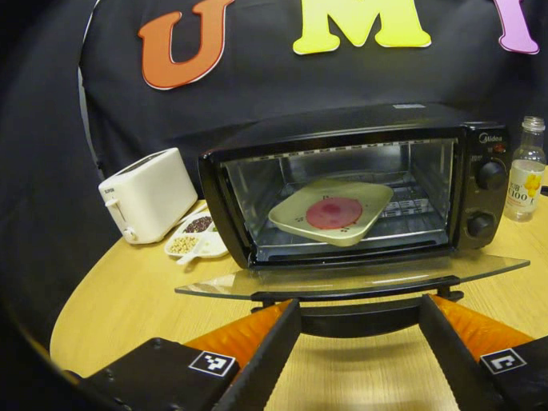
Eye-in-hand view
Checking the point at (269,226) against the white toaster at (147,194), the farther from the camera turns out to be the white toaster at (147,194).
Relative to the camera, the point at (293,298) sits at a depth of 0.149 meters.
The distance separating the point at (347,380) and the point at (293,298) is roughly 0.124 meters.
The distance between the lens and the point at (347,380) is 0.174 meters.
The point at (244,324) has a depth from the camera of 0.120 meters.
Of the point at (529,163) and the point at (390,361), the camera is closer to the point at (390,361).
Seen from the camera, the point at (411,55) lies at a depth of 0.423 meters.
